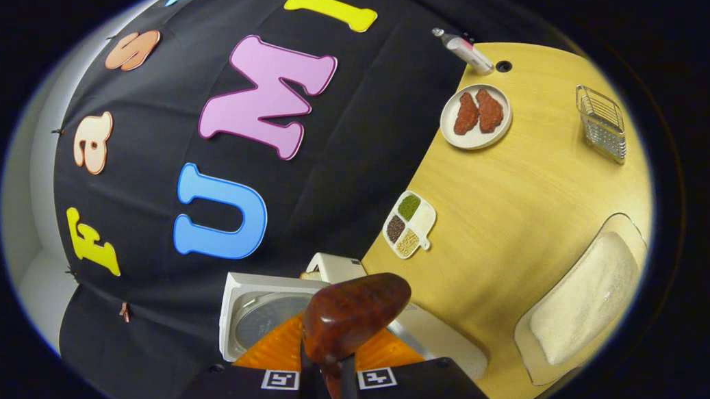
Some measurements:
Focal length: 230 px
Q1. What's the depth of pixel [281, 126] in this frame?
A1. around 53.6 cm

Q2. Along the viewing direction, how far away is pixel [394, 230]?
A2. around 59.9 cm

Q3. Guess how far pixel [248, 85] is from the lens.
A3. around 46.4 cm

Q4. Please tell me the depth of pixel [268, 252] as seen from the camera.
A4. around 66.0 cm

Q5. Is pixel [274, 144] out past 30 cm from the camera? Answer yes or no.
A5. yes

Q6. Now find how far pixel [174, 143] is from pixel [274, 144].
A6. around 30.3 cm

